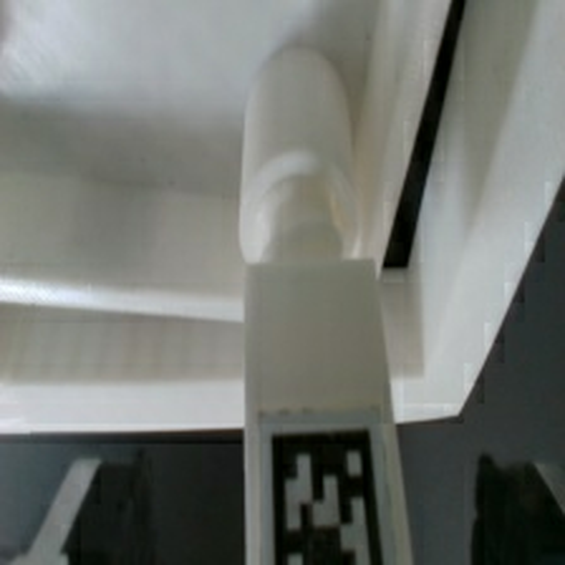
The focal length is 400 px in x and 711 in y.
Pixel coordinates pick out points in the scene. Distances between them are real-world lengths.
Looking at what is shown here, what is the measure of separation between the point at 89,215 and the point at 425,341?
0.12m

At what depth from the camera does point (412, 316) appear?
6.01 inches

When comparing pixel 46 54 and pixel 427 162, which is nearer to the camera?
pixel 46 54

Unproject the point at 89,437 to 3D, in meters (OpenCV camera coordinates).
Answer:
(-0.108, 0.049, 0.219)

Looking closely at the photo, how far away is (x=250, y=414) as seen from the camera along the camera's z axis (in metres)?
0.08

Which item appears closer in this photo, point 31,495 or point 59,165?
point 59,165

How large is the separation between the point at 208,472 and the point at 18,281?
14.5cm

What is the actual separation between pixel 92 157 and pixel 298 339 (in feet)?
0.28

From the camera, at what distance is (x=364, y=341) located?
0.09 meters

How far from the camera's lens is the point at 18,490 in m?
0.25

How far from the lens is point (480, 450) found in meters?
0.24

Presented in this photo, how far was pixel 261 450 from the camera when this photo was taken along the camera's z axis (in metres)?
0.08

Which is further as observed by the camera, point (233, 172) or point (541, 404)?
point (541, 404)

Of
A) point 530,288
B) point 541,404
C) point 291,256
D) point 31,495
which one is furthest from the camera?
point 31,495

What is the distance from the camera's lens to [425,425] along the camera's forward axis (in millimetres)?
224

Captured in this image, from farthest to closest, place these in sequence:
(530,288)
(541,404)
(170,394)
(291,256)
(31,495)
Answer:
1. (31,495)
2. (541,404)
3. (530,288)
4. (170,394)
5. (291,256)

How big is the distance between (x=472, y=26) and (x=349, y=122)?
0.04m

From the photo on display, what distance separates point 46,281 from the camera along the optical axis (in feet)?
0.40

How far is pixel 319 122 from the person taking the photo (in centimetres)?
10.3

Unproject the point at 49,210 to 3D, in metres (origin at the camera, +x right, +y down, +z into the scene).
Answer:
(-0.077, -0.012, 0.129)

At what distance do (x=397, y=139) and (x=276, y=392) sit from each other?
4.8cm

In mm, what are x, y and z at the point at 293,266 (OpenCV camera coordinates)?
(2, -2, 91)

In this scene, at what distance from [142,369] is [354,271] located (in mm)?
91
